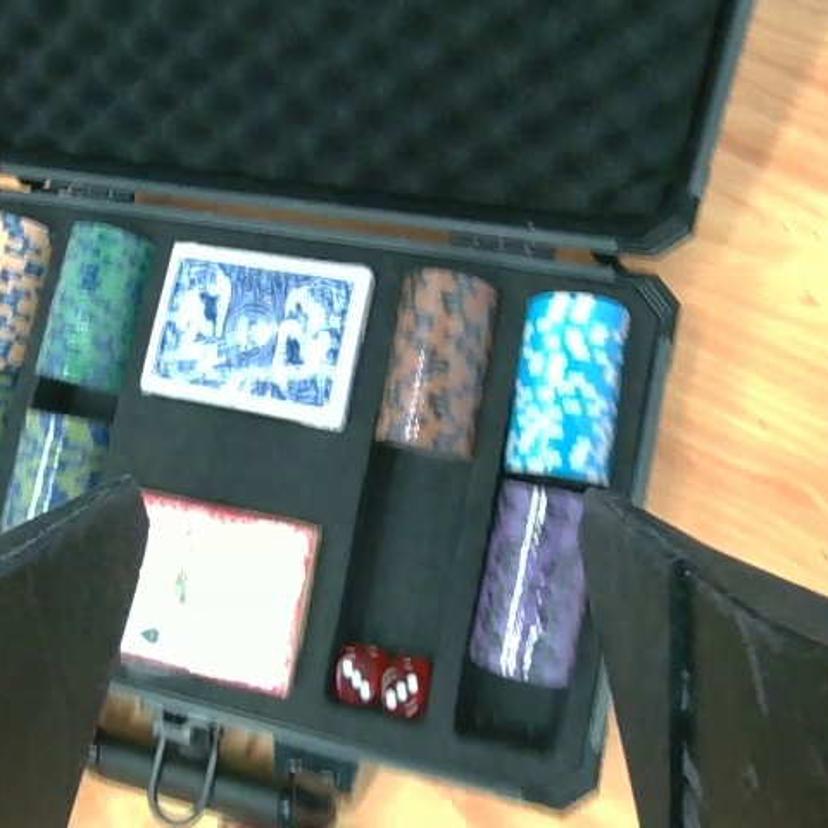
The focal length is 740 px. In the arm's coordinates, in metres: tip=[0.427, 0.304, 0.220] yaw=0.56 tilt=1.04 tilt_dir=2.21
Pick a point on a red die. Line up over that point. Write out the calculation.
Red die: pixel (409, 671)
Spot straight below the gripper: (440, 514)
Gap right in the picture ≈ -0.013 m
Gap up in the picture ≈ -0.062 m
Picture right, in the arm's axes = (cos(yaw), sin(yaw)) = (cos(0.56), sin(0.56)) = (0.847, 0.531)
Picture up, in the arm's axes = (-sin(yaw), cos(yaw)) = (-0.531, 0.847)
Move = gap right * picture right + gap up * picture up = -0.013 * (0.847, 0.531) + (-0.062) * (-0.531, 0.847) = (0.022, -0.059) m
New position = tip + move = (0.427, 0.304) + (0.022, -0.059) = (0.449, 0.245) m
Distance to move = sqrt(0.022^2 + (-0.059)^2) = 0.063 m
Already lined up (within 0.02 m)? 0.063 >= 0.02, so no
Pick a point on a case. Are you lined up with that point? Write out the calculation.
Case: pixel (475, 138)
Spot straight below the gripper: (440, 514)
Gap right in the picture ≈ 0.020 m
Gap up in the picture ≈ 0.147 m
Picture right, in the arm's axes = (cos(yaw), sin(yaw)) = (cos(0.56), sin(0.56)) = (0.847, 0.531)
Picture up, in the arm's axes = (-sin(yaw), cos(yaw)) = (-0.531, 0.847)
Move = gap right * picture right + gap up * picture up = 0.020 * (0.847, 0.531) + 0.147 * (-0.531, 0.847) = (-0.061, 0.135) m
New position = tip + move = (0.427, 0.304) + (-0.061, 0.135) = (0.366, 0.439) m
Distance to move = sqrt((-0.061)^2 + 0.135^2) = 0.148 m
Lined up (within 0.02 m)? 0.148 >= 0.02, so no
